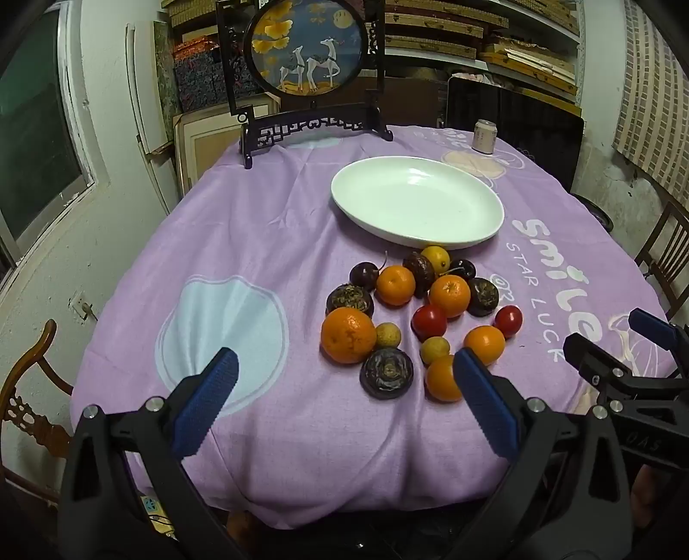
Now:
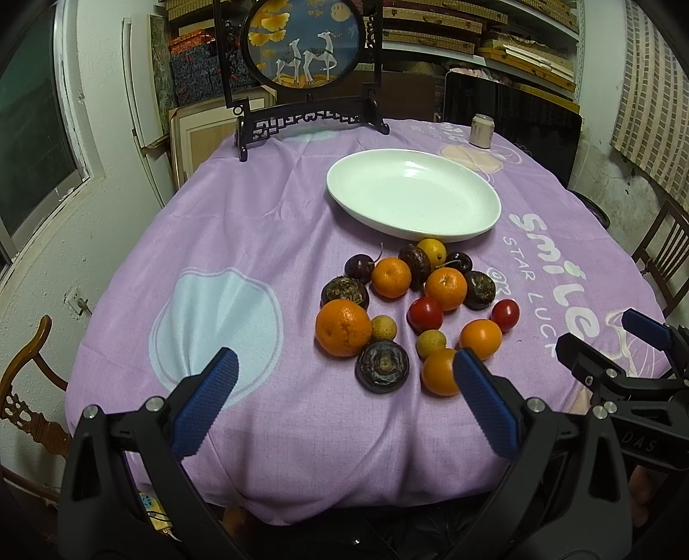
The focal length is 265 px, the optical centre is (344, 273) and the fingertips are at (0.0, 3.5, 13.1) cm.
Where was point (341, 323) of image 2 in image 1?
[346, 330]
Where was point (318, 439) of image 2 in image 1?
[322, 444]
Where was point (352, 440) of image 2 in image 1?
[356, 445]
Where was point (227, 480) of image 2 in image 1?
[232, 485]
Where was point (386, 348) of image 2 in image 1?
[391, 355]
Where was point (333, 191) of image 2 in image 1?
[338, 199]
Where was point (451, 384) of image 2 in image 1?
[454, 389]
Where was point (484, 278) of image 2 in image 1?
[487, 285]
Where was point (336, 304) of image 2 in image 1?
[341, 312]
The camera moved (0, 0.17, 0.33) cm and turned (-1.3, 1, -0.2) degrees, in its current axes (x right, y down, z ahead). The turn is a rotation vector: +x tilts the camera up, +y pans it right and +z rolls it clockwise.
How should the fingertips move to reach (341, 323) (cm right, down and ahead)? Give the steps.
In image 1: (346, 330)
Lens distortion: small
With the camera's turn undone = (346, 330) rotated by (1.3, -1, 0.2) degrees = (341, 324)
Disparity in y = 324 - 323 = 1 px, too small to triangulate
Estimated depth ~ 19.0 cm
Right of the camera = (x - centre x) * depth / focal length = (341 - 344) * 19.0 / 265 = -0.2 cm
Down from the camera = (y - centre y) * depth / focal length = (323 - 273) * 19.0 / 265 = 3.6 cm
Offset = (right, down, depth) - fingertips = (-0.2, 3.6, 19.0) - (0.0, 3.5, 13.1) = (-0.2, 0.1, 5.9) cm
Would the fingertips close on that exact spot? no
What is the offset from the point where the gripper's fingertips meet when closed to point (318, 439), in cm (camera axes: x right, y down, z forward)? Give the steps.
In image 1: (322, 444)
Lens distortion: too large to triangulate
Estimated depth ~ 15.7 cm
Right of the camera ~ -1.8 cm
Down from the camera ~ 11.5 cm
Offset = (right, down, depth) - fingertips = (-1.8, 11.5, 15.7) - (0.0, 3.5, 13.1) = (-1.8, 8.0, 2.6) cm
Would the fingertips close on that exact spot? no
